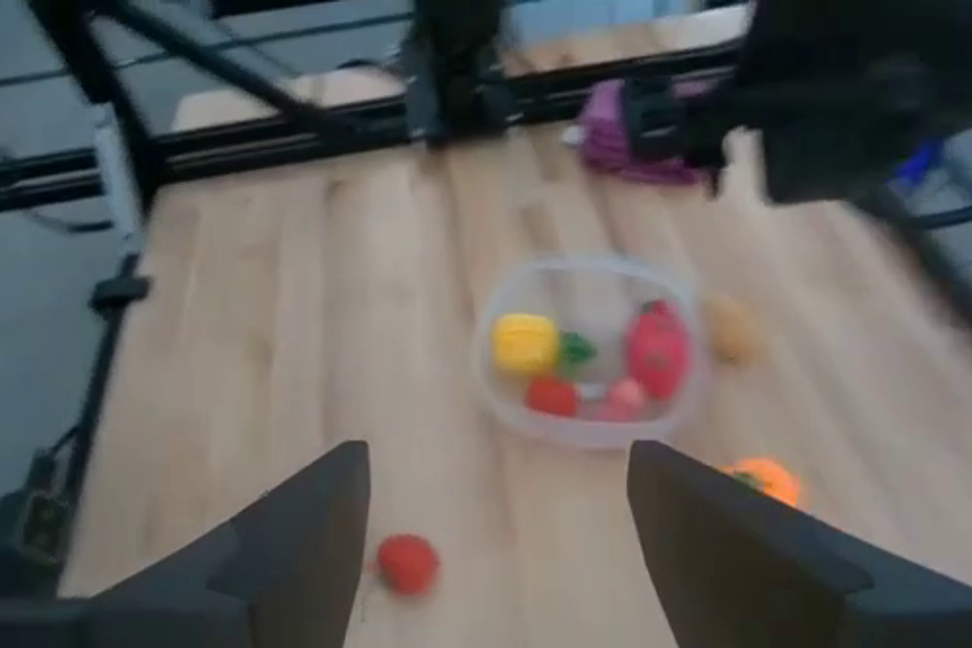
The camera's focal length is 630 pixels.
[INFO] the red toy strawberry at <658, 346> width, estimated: 5 cm
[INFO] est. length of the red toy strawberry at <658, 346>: 8 cm
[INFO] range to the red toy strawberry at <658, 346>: 47 cm
